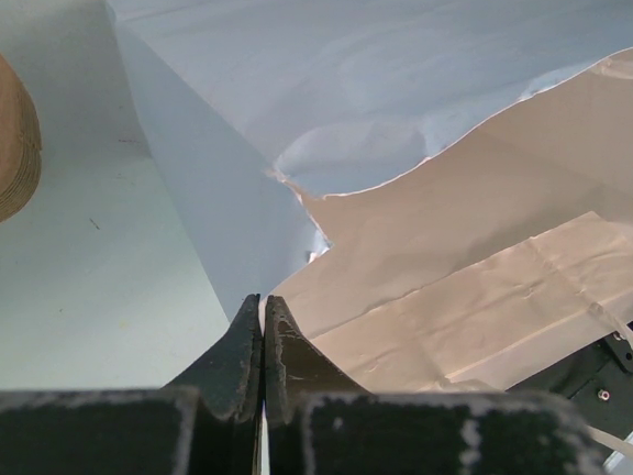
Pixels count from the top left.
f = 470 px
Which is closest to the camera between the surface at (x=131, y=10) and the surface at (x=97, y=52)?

The surface at (x=131, y=10) is the nearer one.

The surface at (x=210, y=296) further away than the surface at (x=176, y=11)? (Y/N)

Y

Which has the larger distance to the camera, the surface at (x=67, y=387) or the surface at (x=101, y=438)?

That's the surface at (x=67, y=387).

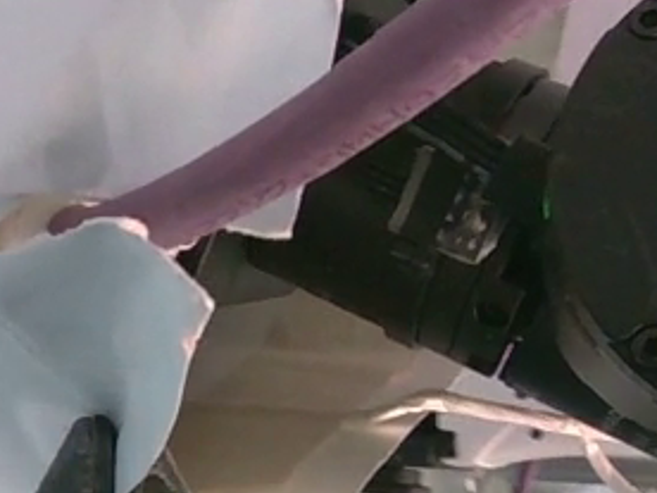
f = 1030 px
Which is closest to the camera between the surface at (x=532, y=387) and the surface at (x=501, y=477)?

The surface at (x=532, y=387) is the nearer one.

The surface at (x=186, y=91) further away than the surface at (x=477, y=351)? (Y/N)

N

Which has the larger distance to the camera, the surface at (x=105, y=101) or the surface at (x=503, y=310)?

That's the surface at (x=503, y=310).

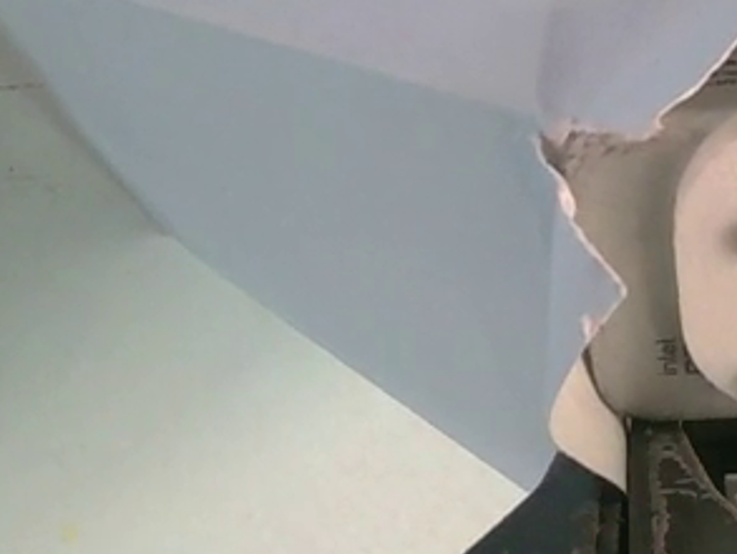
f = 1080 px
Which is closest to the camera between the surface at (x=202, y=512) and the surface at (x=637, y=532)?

The surface at (x=637, y=532) is the nearer one.

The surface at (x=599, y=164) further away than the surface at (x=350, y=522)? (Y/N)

N

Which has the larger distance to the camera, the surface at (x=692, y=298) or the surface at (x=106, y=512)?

That's the surface at (x=106, y=512).

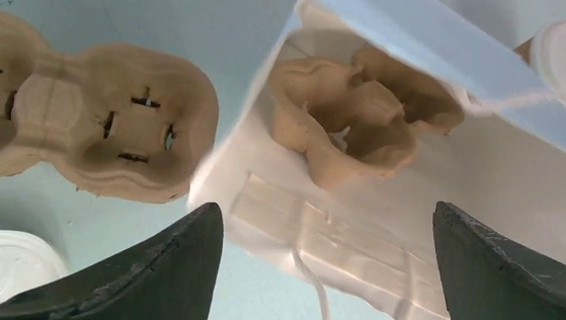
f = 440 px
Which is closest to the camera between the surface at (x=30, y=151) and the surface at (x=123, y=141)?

The surface at (x=30, y=151) is the nearer one.

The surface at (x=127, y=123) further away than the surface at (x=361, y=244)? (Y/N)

Y

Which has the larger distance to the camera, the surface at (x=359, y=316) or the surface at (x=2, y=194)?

That's the surface at (x=359, y=316).

